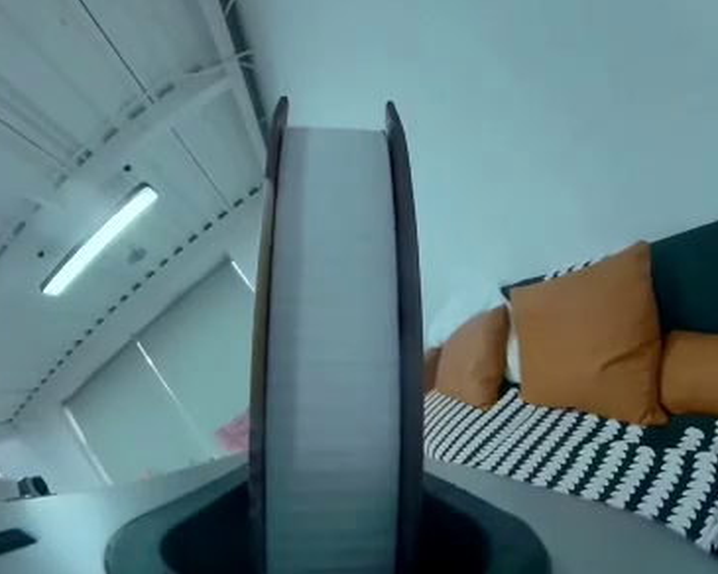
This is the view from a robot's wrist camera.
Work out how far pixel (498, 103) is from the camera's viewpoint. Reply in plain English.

About 0.70 meters from the camera.

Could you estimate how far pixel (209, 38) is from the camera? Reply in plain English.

I'd say 1.47 meters.

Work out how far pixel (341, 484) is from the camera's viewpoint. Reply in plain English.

About 0.06 meters.

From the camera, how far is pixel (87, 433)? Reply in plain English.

2.80 meters from the camera.

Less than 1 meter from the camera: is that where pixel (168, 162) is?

no

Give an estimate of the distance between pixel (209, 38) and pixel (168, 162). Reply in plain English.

Best guess: 1.02 meters.

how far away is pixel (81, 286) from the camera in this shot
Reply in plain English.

2.24 meters or so.

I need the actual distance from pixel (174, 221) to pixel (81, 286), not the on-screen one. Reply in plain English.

Approximately 1.16 meters.

